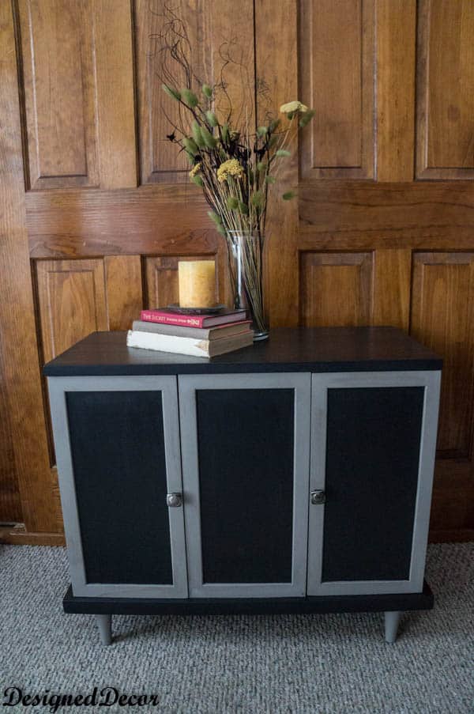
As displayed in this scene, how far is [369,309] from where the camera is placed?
164 cm

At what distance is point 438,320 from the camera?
5.40 feet

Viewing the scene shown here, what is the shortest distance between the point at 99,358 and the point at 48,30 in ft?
3.32

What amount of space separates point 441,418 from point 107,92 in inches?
56.0

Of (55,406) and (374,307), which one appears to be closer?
(55,406)

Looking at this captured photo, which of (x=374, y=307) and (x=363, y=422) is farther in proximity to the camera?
(x=374, y=307)

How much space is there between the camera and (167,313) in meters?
1.27

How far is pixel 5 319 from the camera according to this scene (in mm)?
1680

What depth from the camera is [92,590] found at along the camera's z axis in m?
1.29

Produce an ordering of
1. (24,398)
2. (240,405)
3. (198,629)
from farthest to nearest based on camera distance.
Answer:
(24,398) > (198,629) > (240,405)

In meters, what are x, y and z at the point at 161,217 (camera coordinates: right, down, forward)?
(-0.23, -0.42, 1.58)

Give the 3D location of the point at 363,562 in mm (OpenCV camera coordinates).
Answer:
(302, 492, 1262)

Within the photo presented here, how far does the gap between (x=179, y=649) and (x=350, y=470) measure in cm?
64

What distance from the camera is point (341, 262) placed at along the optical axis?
1.61m

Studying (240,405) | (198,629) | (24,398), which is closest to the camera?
(240,405)

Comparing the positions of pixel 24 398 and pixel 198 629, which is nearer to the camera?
pixel 198 629

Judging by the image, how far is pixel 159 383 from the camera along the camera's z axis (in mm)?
1164

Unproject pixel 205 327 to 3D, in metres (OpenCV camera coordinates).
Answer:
(-0.07, -0.07, 1.22)

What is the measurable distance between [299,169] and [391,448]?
2.79ft

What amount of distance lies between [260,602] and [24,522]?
93 cm

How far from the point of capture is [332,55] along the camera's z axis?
1.50m

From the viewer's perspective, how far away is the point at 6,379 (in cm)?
172

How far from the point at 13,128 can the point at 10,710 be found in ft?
4.99
